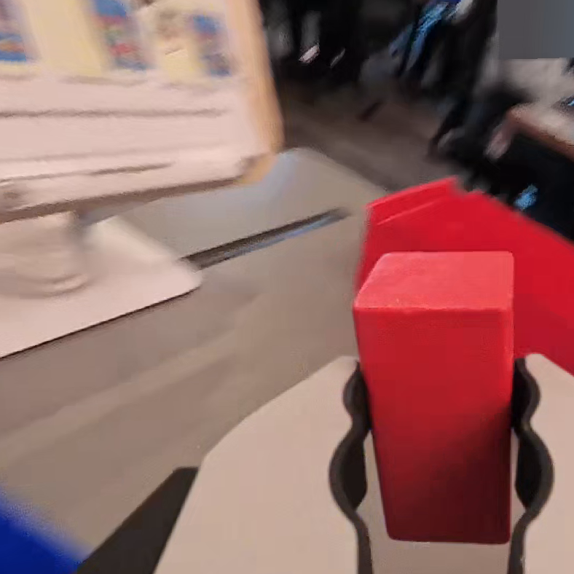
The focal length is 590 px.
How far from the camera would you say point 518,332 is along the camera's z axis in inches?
21.74

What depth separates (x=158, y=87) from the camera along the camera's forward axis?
1.625ft

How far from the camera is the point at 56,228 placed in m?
0.628

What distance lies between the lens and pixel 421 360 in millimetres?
110

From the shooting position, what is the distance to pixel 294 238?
2.486ft

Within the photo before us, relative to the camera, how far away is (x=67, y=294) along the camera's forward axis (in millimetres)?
549

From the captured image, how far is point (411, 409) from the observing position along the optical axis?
0.115 meters

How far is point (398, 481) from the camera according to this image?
0.123 meters

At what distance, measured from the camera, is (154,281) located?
598 millimetres
